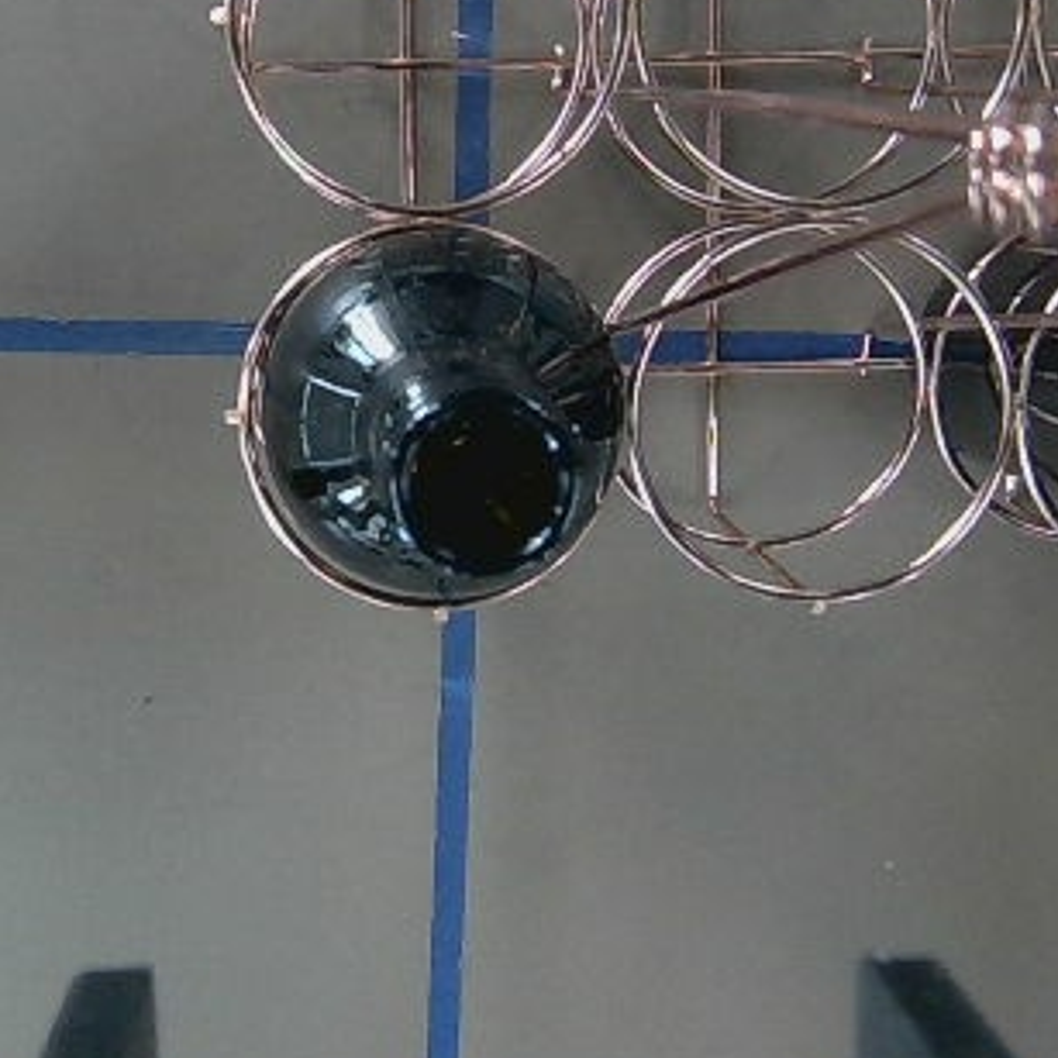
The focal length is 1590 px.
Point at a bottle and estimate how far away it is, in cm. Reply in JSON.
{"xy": [463, 384], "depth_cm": 21.4}
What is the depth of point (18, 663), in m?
0.478
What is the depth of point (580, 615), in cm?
47.8
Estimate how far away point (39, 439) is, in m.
0.468
